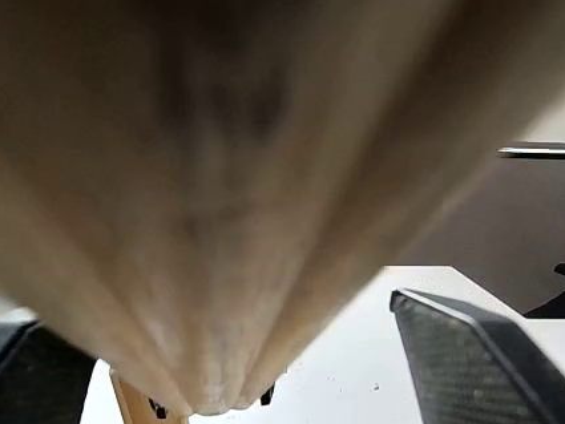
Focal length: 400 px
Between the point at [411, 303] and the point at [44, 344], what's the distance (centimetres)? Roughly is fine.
roughly 7cm

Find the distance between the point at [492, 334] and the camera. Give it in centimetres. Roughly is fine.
roughly 7cm

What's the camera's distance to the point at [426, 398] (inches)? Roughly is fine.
roughly 3in

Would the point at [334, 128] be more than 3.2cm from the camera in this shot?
yes

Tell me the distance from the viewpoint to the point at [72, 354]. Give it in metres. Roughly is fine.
roughly 0.08m

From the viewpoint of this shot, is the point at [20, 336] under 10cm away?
yes

